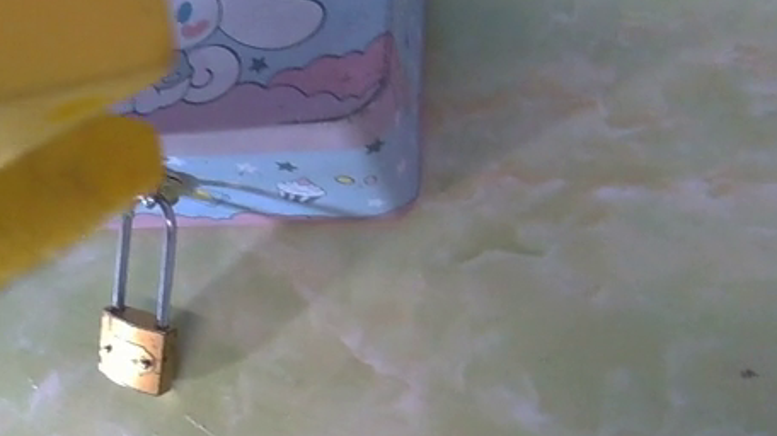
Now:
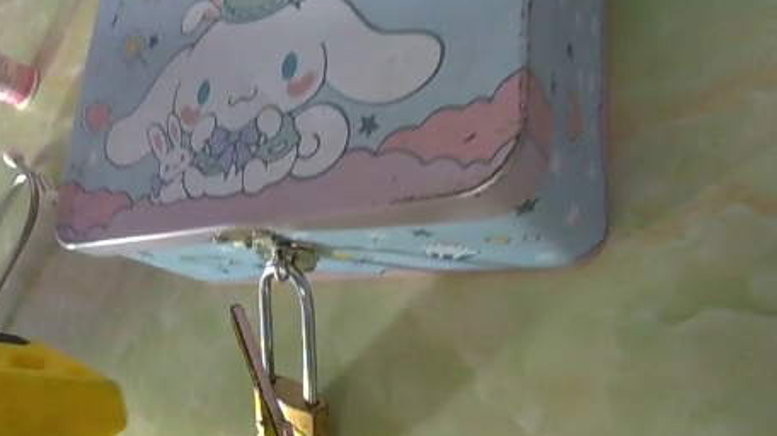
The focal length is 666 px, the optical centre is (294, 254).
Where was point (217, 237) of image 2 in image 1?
hidden
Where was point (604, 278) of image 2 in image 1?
[414, 227]
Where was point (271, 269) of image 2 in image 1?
[139, 197]
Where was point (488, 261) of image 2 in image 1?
[327, 207]
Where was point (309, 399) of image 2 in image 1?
[160, 323]
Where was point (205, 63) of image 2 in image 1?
hidden
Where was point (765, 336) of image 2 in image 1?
[524, 268]
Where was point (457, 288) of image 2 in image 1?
[295, 234]
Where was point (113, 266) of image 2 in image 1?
out of view
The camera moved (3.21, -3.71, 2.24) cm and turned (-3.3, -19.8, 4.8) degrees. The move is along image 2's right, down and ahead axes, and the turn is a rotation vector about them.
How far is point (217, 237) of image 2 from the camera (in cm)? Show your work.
Match in image 1: hidden, so can't triangulate
Estimated depth ≈ 19.6 cm
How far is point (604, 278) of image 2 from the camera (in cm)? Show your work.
Match in image 1: (414, 227)
Lens distortion: small
Corrected for the turn = (414, 227) rotated by (3.3, 19.8, -4.8) degrees = (675, 160)
Shift in y = 160 - 278 = -118 px
Pixels from centre = 160 - 254 = -94 px
Depth = (focal length · move down - pixels from centre · move ahead) / shift = (666 · (-3.71) - (-94) · 2.24) / (-118) = (-2470.86 - (-210.56)) / (-118) = -2260.3 / (-118) = 19.2 cm
